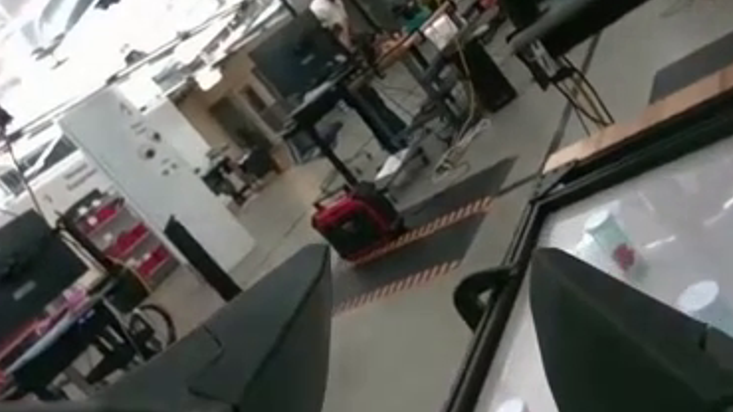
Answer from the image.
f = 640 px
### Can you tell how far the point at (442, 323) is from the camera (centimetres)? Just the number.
271.3

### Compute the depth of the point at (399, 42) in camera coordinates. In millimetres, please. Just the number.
4544

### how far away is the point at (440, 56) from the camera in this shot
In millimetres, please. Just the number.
4526

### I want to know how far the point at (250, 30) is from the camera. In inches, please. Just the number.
203.0

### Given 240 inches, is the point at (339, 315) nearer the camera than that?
yes

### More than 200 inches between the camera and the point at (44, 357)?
no

